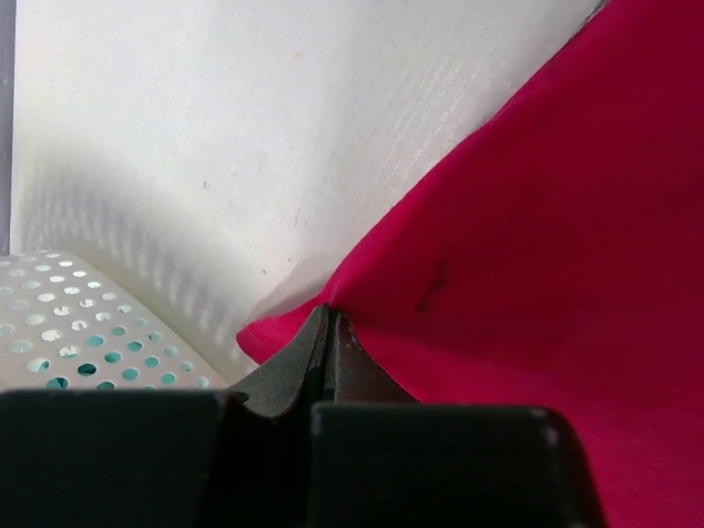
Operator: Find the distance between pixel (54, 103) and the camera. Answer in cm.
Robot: It's 21.0 cm away.
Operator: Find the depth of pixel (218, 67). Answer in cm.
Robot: Looks like 15.7 cm.
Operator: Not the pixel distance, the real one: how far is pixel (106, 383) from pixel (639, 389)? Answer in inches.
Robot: It's about 7.6 in.
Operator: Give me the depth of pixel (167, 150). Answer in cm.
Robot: I'd estimate 18.5 cm.
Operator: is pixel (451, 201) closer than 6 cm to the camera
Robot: no
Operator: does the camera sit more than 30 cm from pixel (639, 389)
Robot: no
